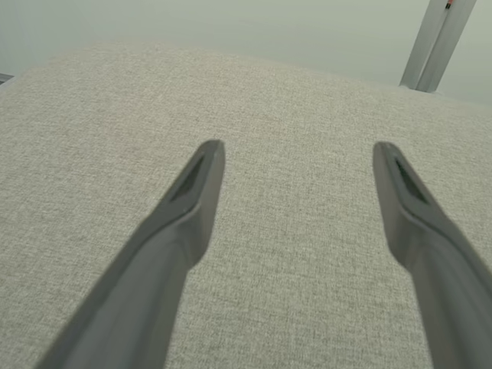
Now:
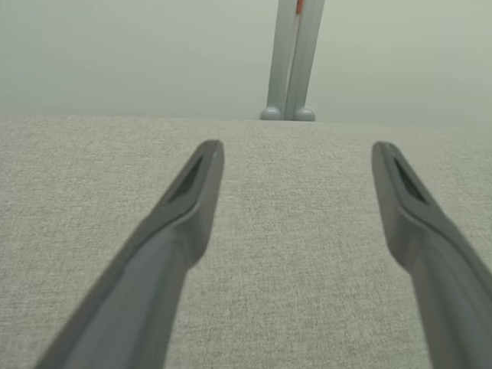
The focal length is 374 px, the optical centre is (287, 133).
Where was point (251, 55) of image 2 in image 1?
[396, 34]
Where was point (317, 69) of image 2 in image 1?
[457, 57]
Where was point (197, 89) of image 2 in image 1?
[339, 58]
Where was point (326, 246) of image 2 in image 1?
[483, 191]
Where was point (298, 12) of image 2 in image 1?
out of view
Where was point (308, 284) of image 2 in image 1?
[470, 212]
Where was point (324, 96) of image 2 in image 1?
[457, 85]
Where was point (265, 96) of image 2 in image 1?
[400, 75]
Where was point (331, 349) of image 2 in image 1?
[490, 258]
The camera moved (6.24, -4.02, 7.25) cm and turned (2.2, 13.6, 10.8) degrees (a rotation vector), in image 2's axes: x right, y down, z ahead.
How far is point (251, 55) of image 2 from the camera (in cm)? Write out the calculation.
Match in image 1: (396, 34)
Lens distortion: small
Without the rotation = (396, 34) rotated by (-2.2, -13.6, -10.8) degrees = (286, 43)
Parallax in x = 286 - 251 = 35 px
Pixels from centre = 286 - 287 = -1 px
Depth = (focal length × move right - pixels from centre × move ahead) / parallax = (374 × 6.24 - (-1) × 7.25) / 35 = (2333.76 - (-7.25)) / 35 = 2341.01 / 35 = 66.9 cm
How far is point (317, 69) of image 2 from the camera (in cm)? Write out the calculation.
Match in image 1: (457, 57)
Lens distortion: small
Without the rotation = (457, 57) rotated by (-2.2, -13.6, -10.8) degrees = (344, 56)
Parallax in x = 344 - 317 = 27 px
Pixels from centre = 344 - 287 = 57 px
Depth = (focal length × move right - pixels from centre × move ahead) / parallax = (374 × 6.24 - 57 × 7.25) / 27 = (2333.76 - 413.25) / 27 = 1920.51 / 27 = 71.1 cm
